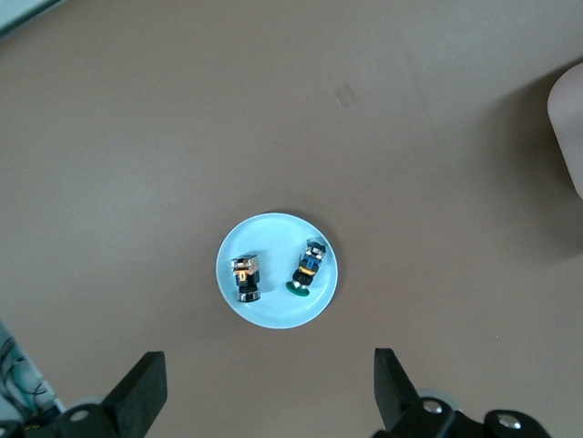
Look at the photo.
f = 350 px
Straight-line range from the fingertips to the pale blue round plate seen at (276, 236): 14.9 inches.
